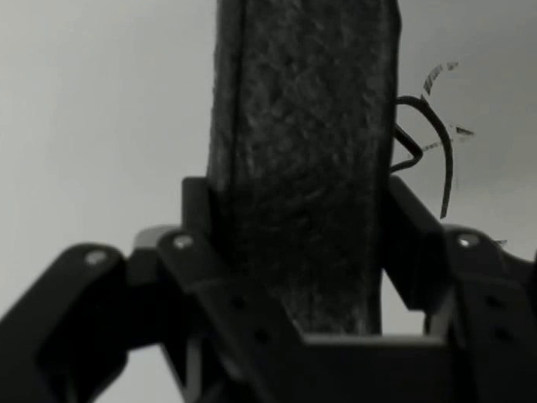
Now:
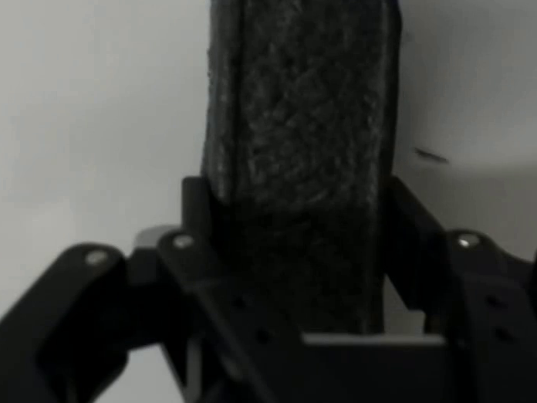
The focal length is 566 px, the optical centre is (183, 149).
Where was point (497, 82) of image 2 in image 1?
[503, 88]
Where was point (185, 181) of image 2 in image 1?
on the gripper
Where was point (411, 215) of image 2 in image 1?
on the gripper
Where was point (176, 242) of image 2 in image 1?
on the gripper
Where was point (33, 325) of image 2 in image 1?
on the gripper
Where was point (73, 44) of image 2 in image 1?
hidden
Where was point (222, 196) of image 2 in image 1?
moved
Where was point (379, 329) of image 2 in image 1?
moved
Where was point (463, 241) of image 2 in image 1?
on the gripper
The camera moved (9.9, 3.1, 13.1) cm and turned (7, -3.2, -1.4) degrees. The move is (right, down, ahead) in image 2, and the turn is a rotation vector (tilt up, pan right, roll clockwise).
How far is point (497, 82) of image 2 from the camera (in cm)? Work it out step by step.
Match in image 1: (503, 88)
Lens distortion: small
Without the rotation = (503, 88) rotated by (-7, 3.2, 1.4) degrees = (545, 165)
Disparity in y = 165 - 82 = 83 px
Pixels from centre = 165 - 149 = 16 px
Depth = (focal length * move down - pixels from centre * move ahead) / disparity = (566 * 3.1 - 16 * 13.1) / 83 = (1754.6 - 209.6) / 83 = 1545 / 83 = 18.6 cm
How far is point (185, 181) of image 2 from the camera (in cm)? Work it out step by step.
Match in image 1: it moves with the camera, so can't triangulate
Estimated depth: about 15.7 cm
